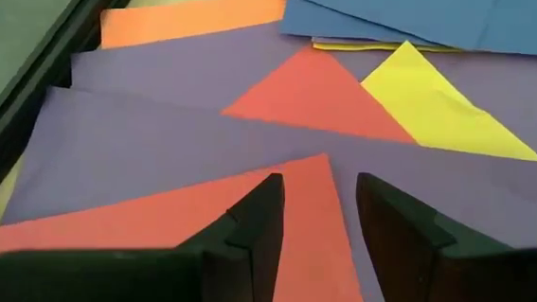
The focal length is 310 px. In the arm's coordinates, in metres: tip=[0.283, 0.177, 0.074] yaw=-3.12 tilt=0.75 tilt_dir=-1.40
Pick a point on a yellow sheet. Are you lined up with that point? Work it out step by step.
Yellow sheet: at (448, 124)
Where the gripper would land if lowered straight down: (331, 215)
Gap right in the picture ≈ 0.069 m
Gap up in the picture ≈ 0.050 m
Picture right, in the arm's axes = (cos(yaw), sin(yaw)) = (cos(-3.12), sin(-3.12)) = (-1.000, -0.022)
Picture up, in the arm's axes = (-sin(yaw), cos(yaw)) = (0.022, -1.000)
Move = gap right * picture right + gap up * picture up = 0.069 * (-1.000, -0.022) + 0.050 * (0.022, -1.000) = (-0.068, -0.052) m
New position = tip + move = (0.283, 0.177) + (-0.068, -0.052) = (0.215, 0.125) m
Length of the move = sqrt((-0.068)^2 + (-0.052)^2) = 0.086 m
Lined up (within 0.02 m)? 0.086 >= 0.02, so no
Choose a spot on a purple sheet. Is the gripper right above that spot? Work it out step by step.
Purple sheet: at (124, 147)
Where the gripper would land if lowered straight down: (331, 215)
Gap right in the picture ≈ -0.131 m
Gap up in the picture ≈ 0.045 m
Picture right, in the arm's axes = (cos(yaw), sin(yaw)) = (cos(-3.12), sin(-3.12)) = (-1.000, -0.022)
Picture up, in the arm's axes = (-sin(yaw), cos(yaw)) = (0.022, -1.000)
Move = gap right * picture right + gap up * picture up = -0.131 * (-1.000, -0.022) + 0.045 * (0.022, -1.000) = (0.132, -0.042) m
New position = tip + move = (0.283, 0.177) + (0.132, -0.042) = (0.415, 0.135) m
Length of the move = sqrt(0.132^2 + (-0.042)^2) = 0.139 m
Lined up (within 0.02 m)? 0.139 >= 0.02, so no
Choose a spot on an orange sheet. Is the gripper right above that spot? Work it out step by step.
Orange sheet: at (134, 26)
Where the gripper would land if lowered straight down: (331, 215)
Gap right in the picture ≈ -0.137 m
Gap up in the picture ≈ 0.137 m
Picture right, in the arm's axes = (cos(yaw), sin(yaw)) = (cos(-3.12), sin(-3.12)) = (-1.000, -0.022)
Picture up, in the arm's axes = (-sin(yaw), cos(yaw)) = (0.022, -1.000)
Move = gap right * picture right + gap up * picture up = -0.137 * (-1.000, -0.022) + 0.137 * (0.022, -1.000) = (0.140, -0.134) m
New position = tip + move = (0.283, 0.177) + (0.140, -0.134) = (0.423, 0.043) m
Length of the move = sqrt(0.140^2 + (-0.134)^2) = 0.194 m
Lined up (within 0.02 m)? 0.194 >= 0.02, so no
